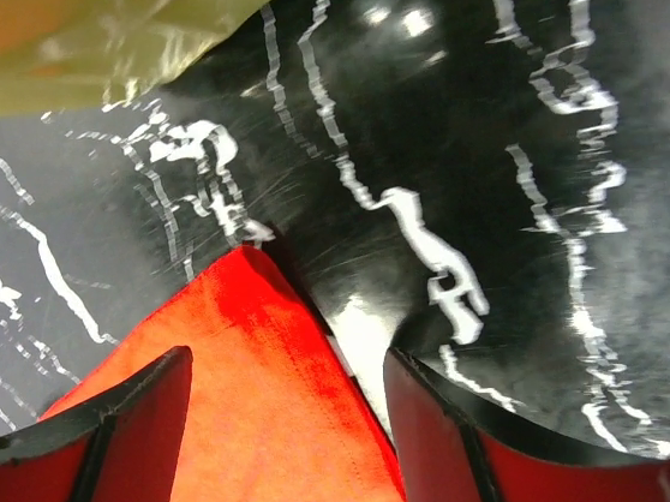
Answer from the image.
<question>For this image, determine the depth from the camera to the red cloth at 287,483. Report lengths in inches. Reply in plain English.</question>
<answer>In camera coordinates, the red cloth at 287,483 has a depth of 7.6 inches.</answer>
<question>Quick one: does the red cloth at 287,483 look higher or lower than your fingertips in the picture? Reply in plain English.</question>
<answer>The red cloth at 287,483 is lower in the picture.</answer>
